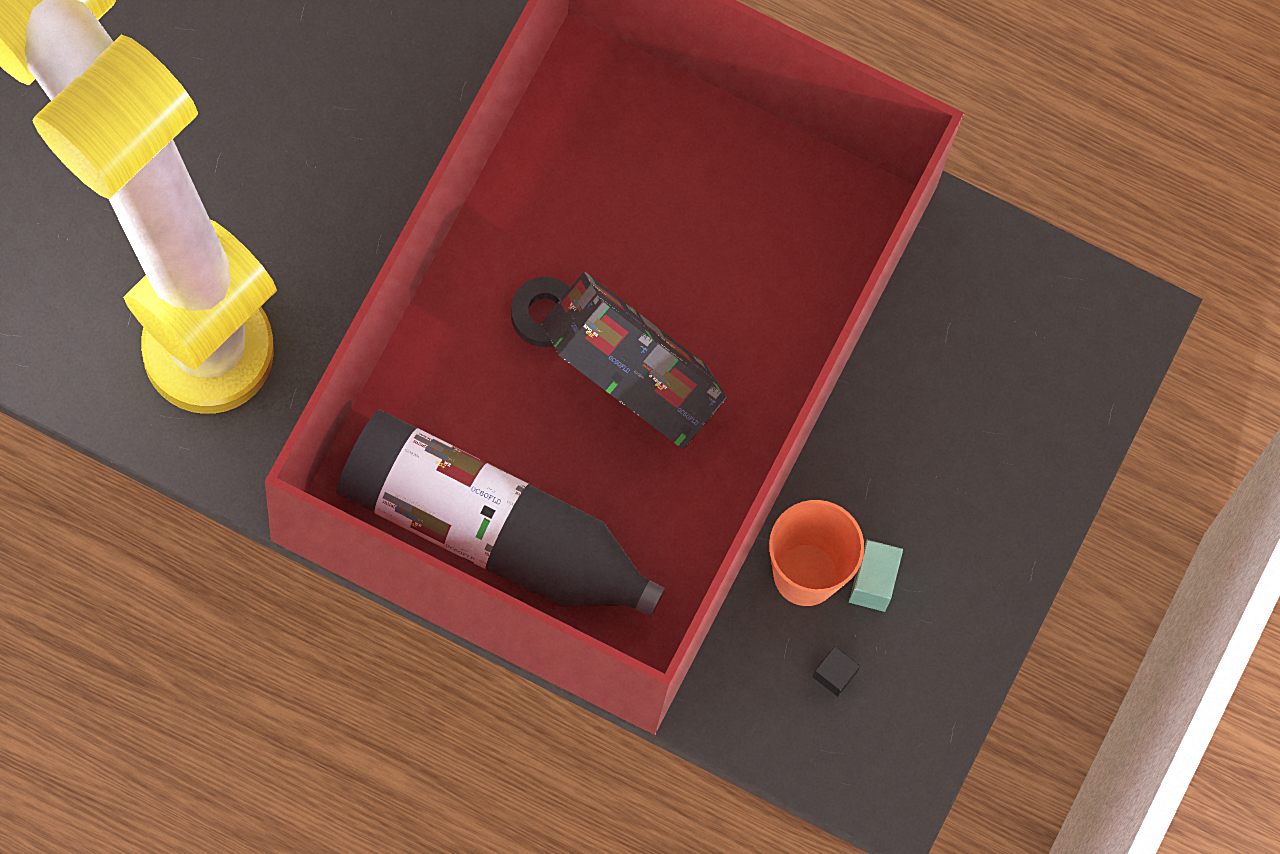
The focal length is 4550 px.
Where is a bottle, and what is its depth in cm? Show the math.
Location: (491, 518)
Edges: (353, 449), (658, 602)
Size in pixels = sqrt((658 - 353)^2 + (602 - 449)^2) = 341 px
Actual size: about 31.2 cm
Depth = focal length * actual size / size in pixels = 4550 * 31.2 / 341 = 416.3 cm
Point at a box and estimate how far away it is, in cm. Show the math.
Location: (633, 360)
Edges: (558, 303), (709, 418)
Size in pixels = sqrt((709 - 558)^2 + (418 - 303)^2) = 190 px
Actual size: about 17.6 cm
Depth = focal length * actual size / size in pixels = 4550 * 17.6 / 190 = 421.5 cm
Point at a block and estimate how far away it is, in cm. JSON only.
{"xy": [836, 671], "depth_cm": 419.9}
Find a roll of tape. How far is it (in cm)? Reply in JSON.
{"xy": [526, 300], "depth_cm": 428.6}
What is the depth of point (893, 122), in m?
4.233
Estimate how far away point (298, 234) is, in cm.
431.4
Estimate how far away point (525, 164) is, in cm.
434.1
